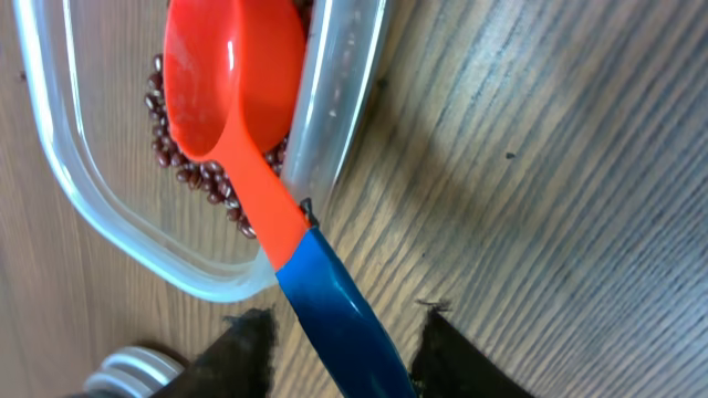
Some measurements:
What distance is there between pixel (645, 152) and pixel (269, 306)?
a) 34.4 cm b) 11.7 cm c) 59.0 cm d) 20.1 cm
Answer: d
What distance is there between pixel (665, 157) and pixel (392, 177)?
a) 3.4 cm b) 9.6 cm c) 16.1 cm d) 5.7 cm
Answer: b
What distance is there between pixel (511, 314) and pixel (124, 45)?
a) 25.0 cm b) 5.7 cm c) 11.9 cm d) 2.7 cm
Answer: a
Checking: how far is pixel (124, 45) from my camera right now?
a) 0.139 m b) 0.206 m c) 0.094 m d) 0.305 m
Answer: b
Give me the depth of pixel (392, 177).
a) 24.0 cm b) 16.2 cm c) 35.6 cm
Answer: b
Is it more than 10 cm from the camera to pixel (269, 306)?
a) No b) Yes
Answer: b
